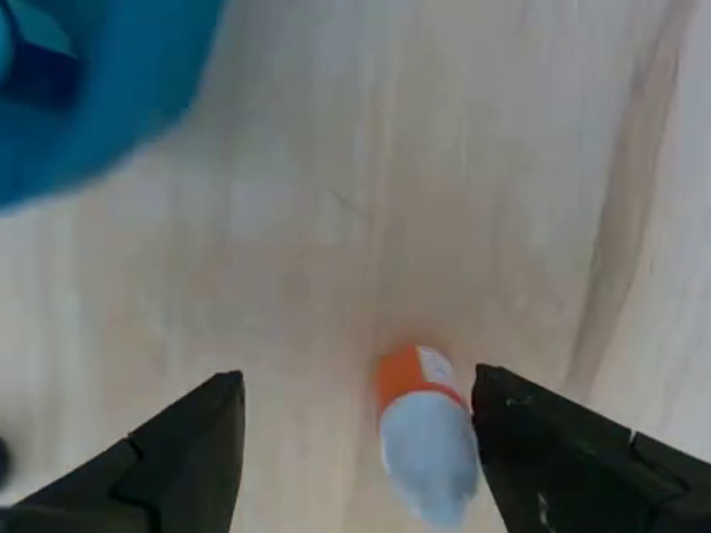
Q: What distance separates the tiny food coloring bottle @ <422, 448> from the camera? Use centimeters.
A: 9.8 cm
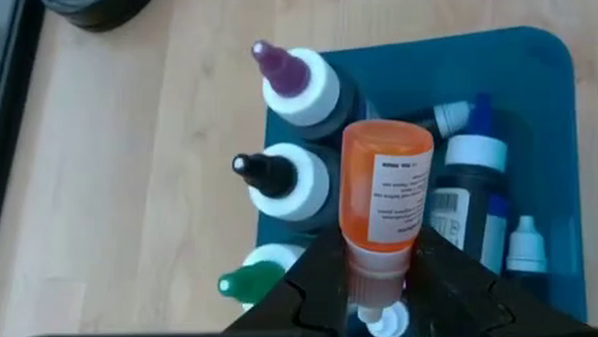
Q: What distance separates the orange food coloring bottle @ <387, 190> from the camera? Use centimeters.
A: 8.8 cm
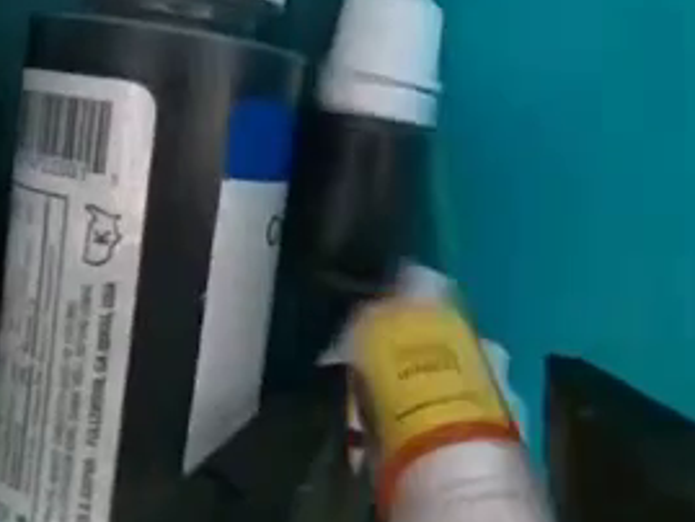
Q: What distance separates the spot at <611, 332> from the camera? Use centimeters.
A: 13.1 cm
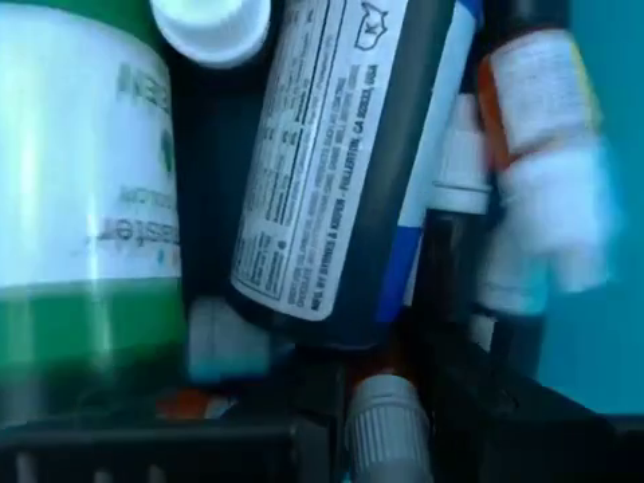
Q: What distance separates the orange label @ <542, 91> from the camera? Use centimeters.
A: 7.3 cm
